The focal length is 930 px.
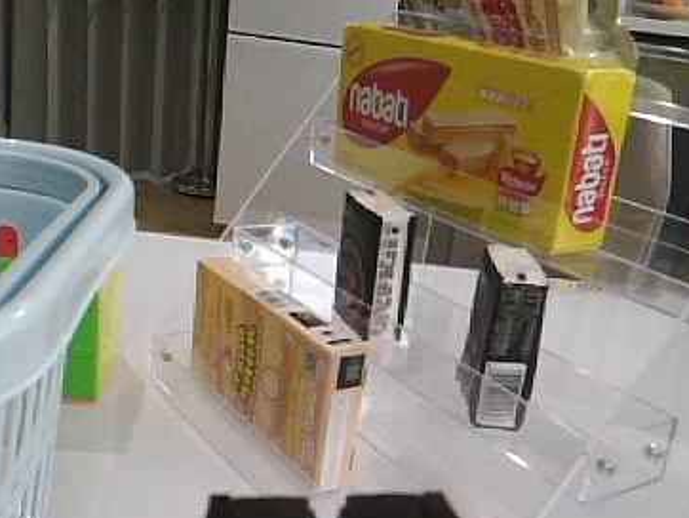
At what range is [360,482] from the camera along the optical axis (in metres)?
0.513

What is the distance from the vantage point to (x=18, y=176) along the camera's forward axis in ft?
1.241

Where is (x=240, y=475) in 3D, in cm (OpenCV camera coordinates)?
(-5.7, 11.9, 51.0)

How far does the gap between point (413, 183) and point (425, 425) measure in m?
0.157

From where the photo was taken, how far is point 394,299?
0.512m

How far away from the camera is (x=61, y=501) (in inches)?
18.37

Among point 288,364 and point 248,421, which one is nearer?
point 288,364

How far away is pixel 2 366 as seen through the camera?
212 millimetres

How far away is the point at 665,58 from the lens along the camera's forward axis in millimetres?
494

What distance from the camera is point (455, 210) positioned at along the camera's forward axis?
0.520 meters

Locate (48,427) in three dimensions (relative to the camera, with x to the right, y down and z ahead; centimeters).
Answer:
(-11.4, 6.5, 35.5)

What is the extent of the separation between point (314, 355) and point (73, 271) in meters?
0.232

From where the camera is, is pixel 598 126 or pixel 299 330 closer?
pixel 598 126

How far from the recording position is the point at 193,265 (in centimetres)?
83.2

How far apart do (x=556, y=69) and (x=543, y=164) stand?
0.045 metres

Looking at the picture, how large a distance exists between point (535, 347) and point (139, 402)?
268 millimetres

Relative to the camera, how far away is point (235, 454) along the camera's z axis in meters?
0.530

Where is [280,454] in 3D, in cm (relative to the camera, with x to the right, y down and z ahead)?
(-3.6, 10.9, 51.7)

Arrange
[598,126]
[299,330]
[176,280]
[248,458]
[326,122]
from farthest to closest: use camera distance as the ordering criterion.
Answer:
[176,280]
[326,122]
[248,458]
[299,330]
[598,126]

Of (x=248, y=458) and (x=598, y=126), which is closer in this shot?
(x=598, y=126)

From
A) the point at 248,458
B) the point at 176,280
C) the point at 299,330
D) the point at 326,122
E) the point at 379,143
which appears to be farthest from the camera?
the point at 176,280

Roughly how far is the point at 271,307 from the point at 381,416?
0.127 m

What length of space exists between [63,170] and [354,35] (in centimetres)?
25.9
